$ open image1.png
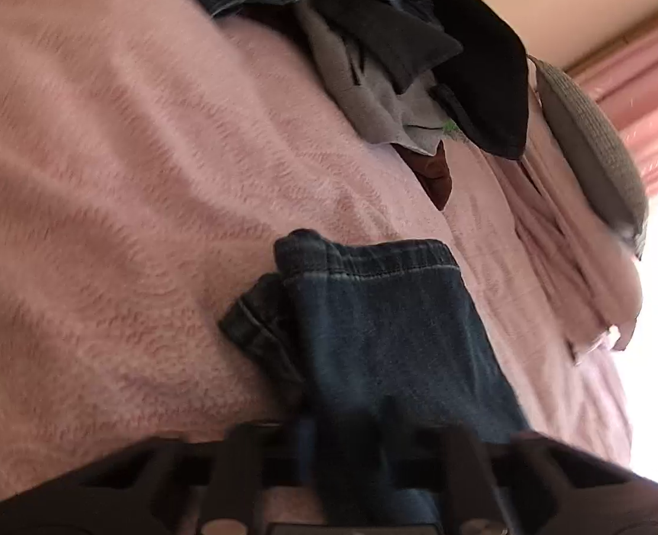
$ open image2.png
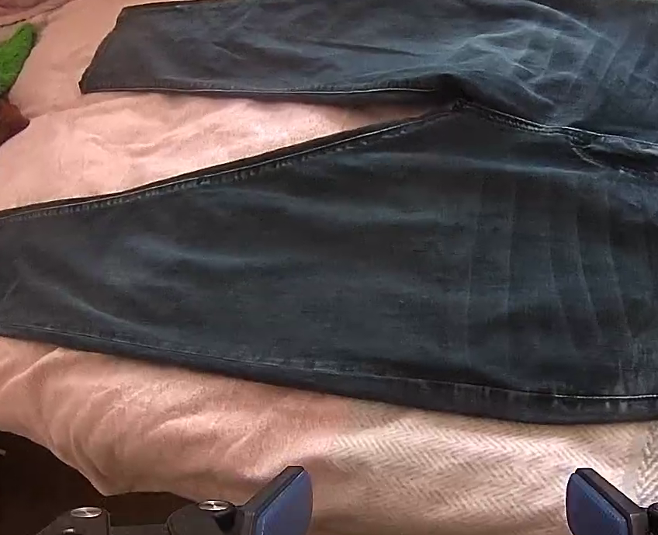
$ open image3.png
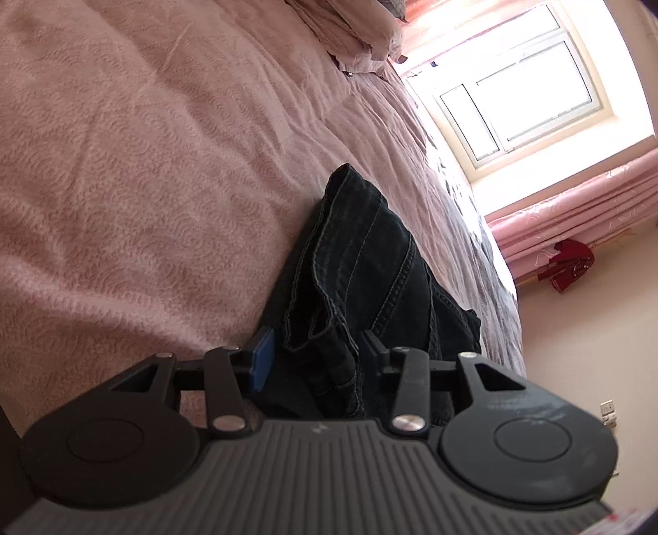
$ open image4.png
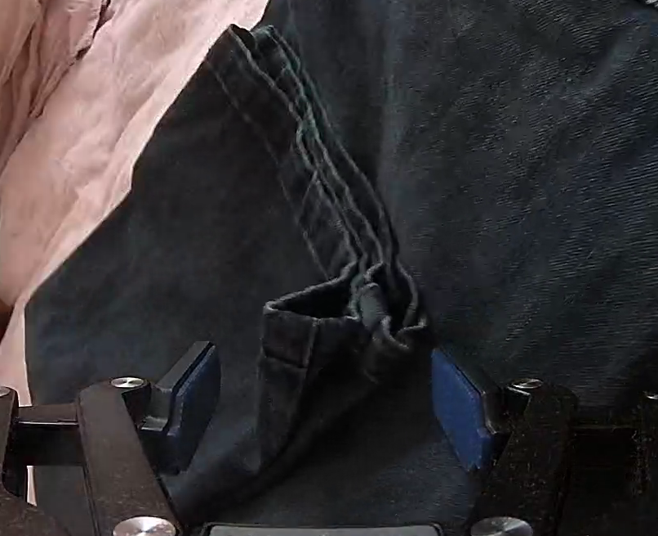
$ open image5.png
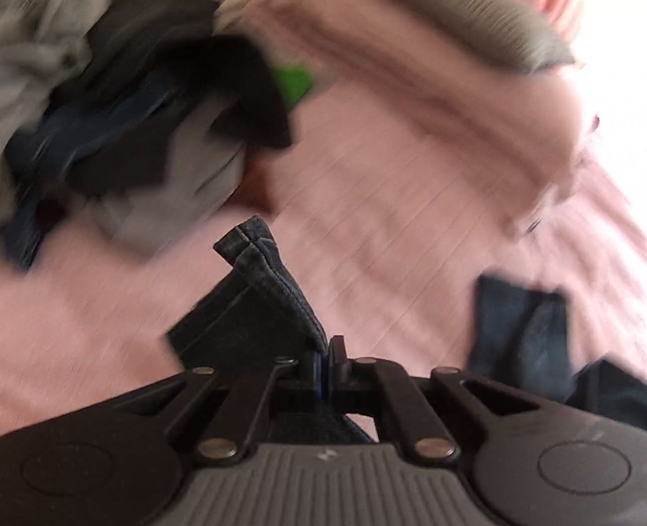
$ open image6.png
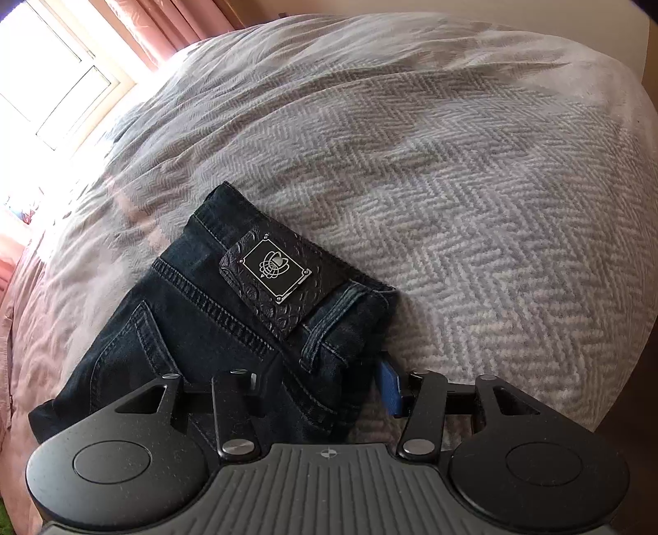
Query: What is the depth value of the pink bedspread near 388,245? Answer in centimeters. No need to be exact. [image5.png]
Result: 45 centimetres.
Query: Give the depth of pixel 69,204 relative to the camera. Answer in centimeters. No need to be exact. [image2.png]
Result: 69 centimetres.
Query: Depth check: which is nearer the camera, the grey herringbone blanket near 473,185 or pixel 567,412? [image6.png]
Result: Pixel 567,412.
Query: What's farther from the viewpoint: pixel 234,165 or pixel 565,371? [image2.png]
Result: Pixel 234,165.
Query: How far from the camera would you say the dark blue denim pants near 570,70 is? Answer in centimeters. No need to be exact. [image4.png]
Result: 12 centimetres.
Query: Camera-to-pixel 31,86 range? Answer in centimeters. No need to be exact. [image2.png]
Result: 96 centimetres.
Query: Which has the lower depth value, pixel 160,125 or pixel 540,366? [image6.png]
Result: Pixel 540,366.
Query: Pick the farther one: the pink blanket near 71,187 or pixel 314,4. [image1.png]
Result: Pixel 314,4.
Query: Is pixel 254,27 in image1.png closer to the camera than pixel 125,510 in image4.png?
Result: Nope.
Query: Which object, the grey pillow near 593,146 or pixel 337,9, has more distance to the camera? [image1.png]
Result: The grey pillow near 593,146.
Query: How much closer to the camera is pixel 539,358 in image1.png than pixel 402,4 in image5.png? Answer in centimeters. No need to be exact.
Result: 9 centimetres.
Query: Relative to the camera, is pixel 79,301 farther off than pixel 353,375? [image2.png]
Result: Yep.
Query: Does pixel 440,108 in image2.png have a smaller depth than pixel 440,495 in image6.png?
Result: Nope.
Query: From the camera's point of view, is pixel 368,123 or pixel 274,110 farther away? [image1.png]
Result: Pixel 368,123.
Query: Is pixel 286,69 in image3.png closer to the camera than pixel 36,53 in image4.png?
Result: Yep.
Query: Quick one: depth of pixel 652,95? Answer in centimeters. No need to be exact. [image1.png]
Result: 135 centimetres.
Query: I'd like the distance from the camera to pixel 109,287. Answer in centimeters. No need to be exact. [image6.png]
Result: 36 centimetres.
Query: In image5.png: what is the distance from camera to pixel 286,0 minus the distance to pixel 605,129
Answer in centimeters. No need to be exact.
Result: -27 centimetres.
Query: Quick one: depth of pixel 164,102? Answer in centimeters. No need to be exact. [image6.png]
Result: 58 centimetres.
